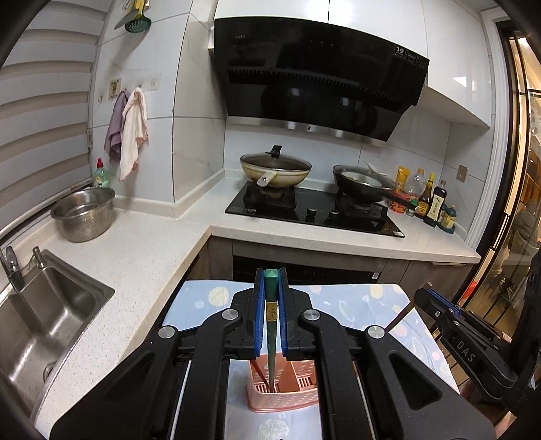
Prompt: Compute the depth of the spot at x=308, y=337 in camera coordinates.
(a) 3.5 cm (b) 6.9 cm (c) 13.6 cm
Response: b

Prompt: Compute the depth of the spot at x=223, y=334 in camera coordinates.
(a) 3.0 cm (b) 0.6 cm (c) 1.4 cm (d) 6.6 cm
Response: d

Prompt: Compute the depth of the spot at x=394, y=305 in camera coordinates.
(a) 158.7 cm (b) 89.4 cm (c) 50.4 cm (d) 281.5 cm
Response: c

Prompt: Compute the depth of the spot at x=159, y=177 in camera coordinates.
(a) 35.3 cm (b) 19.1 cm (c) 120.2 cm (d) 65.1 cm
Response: d

